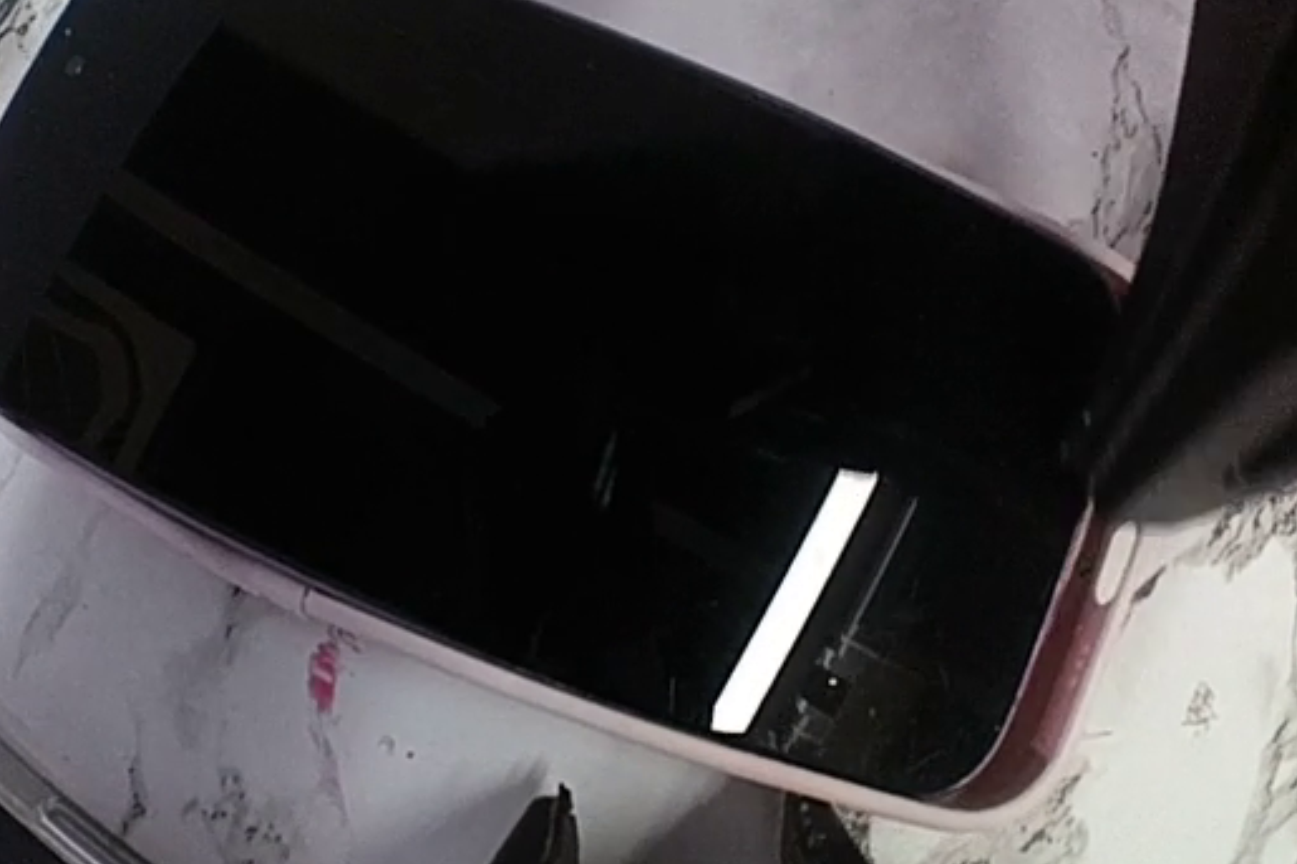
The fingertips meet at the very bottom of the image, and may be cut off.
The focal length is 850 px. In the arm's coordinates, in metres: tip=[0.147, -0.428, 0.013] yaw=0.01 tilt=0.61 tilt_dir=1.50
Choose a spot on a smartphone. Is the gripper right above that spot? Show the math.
Smartphone: pixel (603, 386)
Going straight down, the gripper lands at: (679, 826)
Error right in the image ≈ -0.008 m
Error up in the image ≈ 0.052 m
Image right, in the arm's axes = (cos(yaw), sin(yaw)) = (cos(0.01), sin(0.01)) = (1.000, 0.010)
Image up, in the arm's axes = (-sin(yaw), cos(yaw)) = (-0.010, 1.000)
Move = error right × image right + error up × image up = -0.008 × (1.000, 0.010) + 0.052 × (-0.010, 1.000) = (-0.009, 0.052) m
Target = tip + move = (0.147, -0.428) + (-0.009, 0.052) = (0.138, -0.376) m
Distance to move = √((-0.009)² + 0.052²) = 0.053 m
Lined up (within 0.02 m)? 0.053 ≥ 0.02, so no
